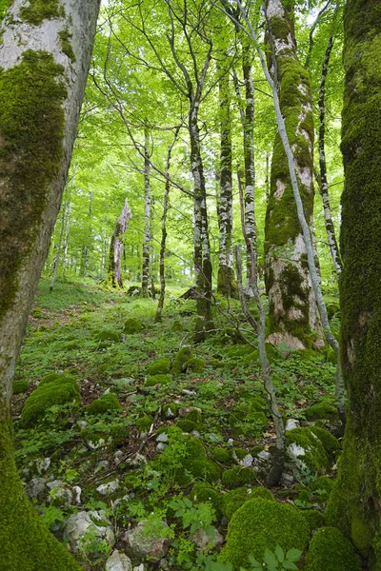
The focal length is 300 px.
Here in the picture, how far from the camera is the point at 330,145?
1105cm

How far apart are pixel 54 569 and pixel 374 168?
8.55ft

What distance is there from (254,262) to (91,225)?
19800 mm

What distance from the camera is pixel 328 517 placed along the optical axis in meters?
1.72

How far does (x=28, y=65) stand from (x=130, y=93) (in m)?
9.50

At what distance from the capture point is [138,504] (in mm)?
2135

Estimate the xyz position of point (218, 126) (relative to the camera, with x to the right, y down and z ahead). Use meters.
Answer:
(0.69, -3.92, 7.38)

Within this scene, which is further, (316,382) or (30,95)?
(316,382)

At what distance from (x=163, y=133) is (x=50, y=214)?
46.4 feet

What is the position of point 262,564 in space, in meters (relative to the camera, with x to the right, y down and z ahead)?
(0.36, 1.39, 1.49)

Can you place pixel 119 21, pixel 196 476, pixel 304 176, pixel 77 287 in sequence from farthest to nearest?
pixel 77 287
pixel 119 21
pixel 304 176
pixel 196 476

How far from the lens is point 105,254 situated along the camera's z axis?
96.0 ft

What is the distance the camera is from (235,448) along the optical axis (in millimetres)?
2791

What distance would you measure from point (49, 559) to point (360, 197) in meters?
2.47

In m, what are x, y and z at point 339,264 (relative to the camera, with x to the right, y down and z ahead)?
(3.60, -0.52, 7.25)

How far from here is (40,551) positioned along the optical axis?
4.90ft

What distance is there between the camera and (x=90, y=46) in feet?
8.59

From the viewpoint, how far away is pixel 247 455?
2705mm

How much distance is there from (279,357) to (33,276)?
403 centimetres

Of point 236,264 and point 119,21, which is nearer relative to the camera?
point 236,264

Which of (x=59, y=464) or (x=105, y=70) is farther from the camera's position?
(x=105, y=70)

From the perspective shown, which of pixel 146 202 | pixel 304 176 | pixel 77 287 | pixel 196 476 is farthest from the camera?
pixel 77 287

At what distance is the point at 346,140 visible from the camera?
5.82 ft
